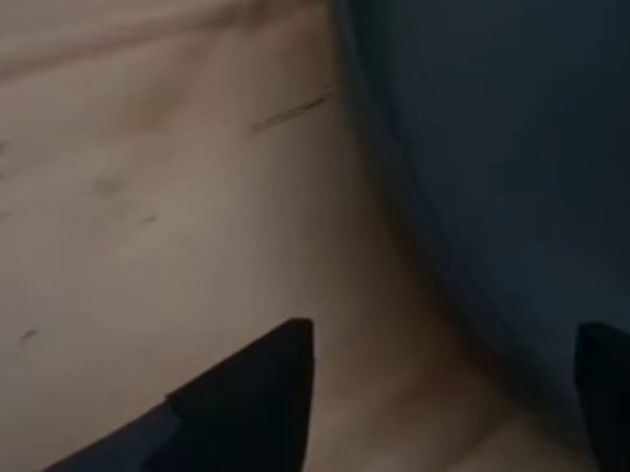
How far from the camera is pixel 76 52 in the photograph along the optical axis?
0.141 m

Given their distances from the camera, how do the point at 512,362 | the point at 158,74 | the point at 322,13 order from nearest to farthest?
the point at 512,362 → the point at 158,74 → the point at 322,13

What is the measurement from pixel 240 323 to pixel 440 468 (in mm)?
52

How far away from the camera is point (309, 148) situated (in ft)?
0.499

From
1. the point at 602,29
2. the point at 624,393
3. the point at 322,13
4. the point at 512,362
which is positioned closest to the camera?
the point at 624,393

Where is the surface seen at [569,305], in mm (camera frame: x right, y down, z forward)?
(62, 17, 156)

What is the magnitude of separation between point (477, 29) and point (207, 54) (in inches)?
2.97

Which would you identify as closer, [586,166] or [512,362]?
[512,362]

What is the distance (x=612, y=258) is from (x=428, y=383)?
0.066m

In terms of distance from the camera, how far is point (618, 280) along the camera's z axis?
166 mm

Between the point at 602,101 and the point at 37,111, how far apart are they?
0.150m

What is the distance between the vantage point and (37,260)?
0.124 metres

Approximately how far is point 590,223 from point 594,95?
0.146 feet

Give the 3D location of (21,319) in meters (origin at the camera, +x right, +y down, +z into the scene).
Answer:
(-0.050, 0.014, 0.120)

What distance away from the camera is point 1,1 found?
139 millimetres

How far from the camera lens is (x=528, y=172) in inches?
6.59

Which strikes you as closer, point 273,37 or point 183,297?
point 183,297

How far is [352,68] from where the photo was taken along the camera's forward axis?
12.9 centimetres

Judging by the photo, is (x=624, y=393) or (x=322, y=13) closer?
(x=624, y=393)

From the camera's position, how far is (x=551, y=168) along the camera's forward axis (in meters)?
0.172

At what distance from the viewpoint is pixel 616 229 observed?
17.2cm

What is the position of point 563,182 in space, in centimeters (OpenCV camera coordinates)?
(6.7, -1.4, 17.1)

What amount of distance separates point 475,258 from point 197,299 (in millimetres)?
62
